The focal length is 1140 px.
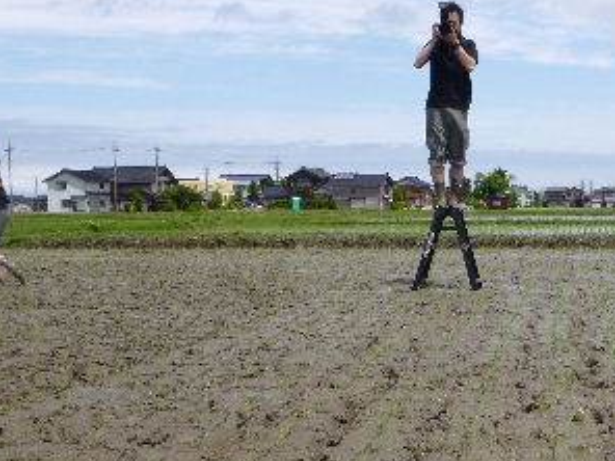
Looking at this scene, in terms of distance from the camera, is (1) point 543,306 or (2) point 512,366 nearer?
(2) point 512,366

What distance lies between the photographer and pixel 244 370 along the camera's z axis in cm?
808

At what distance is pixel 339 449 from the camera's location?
5507 millimetres

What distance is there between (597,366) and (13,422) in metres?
3.77

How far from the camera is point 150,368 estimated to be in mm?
8371

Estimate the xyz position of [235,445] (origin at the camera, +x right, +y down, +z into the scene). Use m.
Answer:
(-0.36, 1.07, 5.73)

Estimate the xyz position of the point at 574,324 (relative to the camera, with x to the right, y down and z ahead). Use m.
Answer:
(2.42, 0.85, 10.15)

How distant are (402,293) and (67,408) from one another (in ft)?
23.4

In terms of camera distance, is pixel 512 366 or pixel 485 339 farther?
pixel 485 339

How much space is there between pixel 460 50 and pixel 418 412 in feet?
20.9

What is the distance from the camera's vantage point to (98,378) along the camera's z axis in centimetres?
798

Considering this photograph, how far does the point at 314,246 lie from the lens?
89.6ft

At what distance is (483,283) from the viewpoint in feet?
48.7

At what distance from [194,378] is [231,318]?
151 inches

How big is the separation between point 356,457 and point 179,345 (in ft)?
14.7

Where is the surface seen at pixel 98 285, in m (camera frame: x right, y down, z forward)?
(-2.89, 0.79, 16.53)

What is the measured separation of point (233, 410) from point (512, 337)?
3.43 metres

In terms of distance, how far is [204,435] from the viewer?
237 inches

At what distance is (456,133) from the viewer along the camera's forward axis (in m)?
12.3

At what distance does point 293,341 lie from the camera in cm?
961

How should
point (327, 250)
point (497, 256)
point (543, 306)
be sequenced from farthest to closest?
1. point (327, 250)
2. point (497, 256)
3. point (543, 306)

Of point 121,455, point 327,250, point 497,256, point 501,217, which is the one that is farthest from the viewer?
point 501,217

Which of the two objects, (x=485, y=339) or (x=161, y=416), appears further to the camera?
(x=485, y=339)
